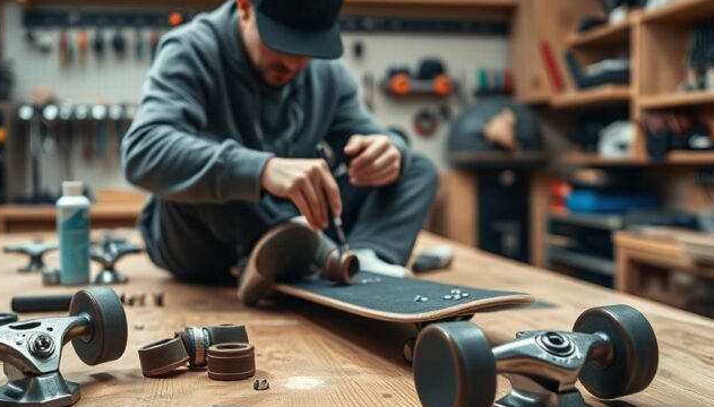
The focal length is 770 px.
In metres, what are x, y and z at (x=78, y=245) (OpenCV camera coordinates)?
(-0.68, 0.10, 1.90)

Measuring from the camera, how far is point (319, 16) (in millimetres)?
1675

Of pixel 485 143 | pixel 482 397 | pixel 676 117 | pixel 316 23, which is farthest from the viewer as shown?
pixel 485 143

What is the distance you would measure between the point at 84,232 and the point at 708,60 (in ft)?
9.07

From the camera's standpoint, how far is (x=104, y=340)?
102cm

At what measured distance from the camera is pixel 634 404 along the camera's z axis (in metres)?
0.96

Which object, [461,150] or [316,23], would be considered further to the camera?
[461,150]

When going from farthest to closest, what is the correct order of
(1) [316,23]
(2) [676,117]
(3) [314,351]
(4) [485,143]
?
(4) [485,143]
(2) [676,117]
(1) [316,23]
(3) [314,351]

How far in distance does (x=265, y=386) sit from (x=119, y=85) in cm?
398

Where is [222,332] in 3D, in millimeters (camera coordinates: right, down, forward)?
(-212, 203, 1213)

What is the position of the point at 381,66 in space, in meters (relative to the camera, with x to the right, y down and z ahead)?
(0.16, -0.88, 4.95)

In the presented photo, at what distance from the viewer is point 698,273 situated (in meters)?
2.84

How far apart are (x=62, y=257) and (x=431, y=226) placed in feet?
9.84

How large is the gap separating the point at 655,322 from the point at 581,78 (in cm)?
305

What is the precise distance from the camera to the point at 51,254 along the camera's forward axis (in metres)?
2.61

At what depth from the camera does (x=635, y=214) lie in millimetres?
3693

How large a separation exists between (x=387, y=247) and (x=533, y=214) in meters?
3.03

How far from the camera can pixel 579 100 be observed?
4263 mm

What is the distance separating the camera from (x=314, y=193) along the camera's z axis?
4.68 ft

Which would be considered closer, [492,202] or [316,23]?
[316,23]

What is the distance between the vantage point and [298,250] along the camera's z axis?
62.5 inches

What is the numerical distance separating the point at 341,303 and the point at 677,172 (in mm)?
3110
